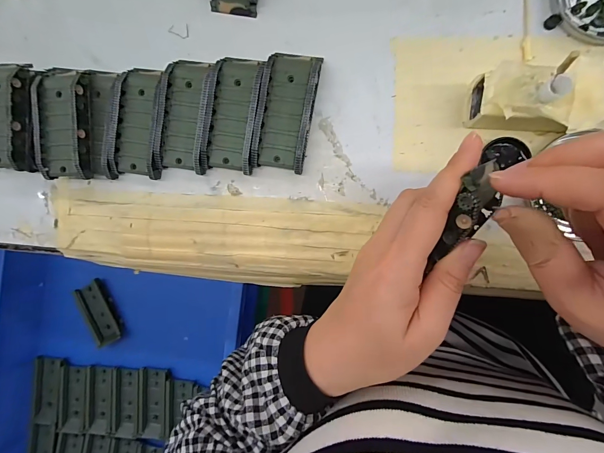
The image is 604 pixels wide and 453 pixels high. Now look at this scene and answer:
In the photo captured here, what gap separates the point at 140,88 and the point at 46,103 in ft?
0.282

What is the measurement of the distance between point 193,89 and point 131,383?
1.457 feet

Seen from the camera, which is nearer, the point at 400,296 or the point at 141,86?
the point at 400,296

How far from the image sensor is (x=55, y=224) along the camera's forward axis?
313 millimetres

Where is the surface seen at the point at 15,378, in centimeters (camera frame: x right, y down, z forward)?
(-42.7, 22.6, 47.3)

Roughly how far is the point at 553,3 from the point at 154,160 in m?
0.340

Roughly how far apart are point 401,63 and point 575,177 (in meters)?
0.177

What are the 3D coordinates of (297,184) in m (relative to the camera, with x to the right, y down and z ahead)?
(-0.004, -0.036, 0.273)

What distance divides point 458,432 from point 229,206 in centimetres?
22.7

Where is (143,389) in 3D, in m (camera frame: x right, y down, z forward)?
(-0.240, 0.246, 0.479)

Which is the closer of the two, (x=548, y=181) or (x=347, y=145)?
(x=548, y=181)

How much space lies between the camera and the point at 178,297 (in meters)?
0.586

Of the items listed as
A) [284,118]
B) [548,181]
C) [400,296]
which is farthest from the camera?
[284,118]

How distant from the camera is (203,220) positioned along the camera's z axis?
0.280 m

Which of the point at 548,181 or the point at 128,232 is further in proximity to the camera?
the point at 128,232

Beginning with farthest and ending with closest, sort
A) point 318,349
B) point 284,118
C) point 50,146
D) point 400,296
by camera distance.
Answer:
1. point 50,146
2. point 284,118
3. point 318,349
4. point 400,296

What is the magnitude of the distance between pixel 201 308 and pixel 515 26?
59.4cm

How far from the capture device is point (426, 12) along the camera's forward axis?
253 millimetres

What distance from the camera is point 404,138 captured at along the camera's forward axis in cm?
25.7

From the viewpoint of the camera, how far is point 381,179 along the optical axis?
0.260 metres

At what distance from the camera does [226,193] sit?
0.283 metres

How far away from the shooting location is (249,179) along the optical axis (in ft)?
0.920

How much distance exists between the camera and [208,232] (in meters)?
0.279
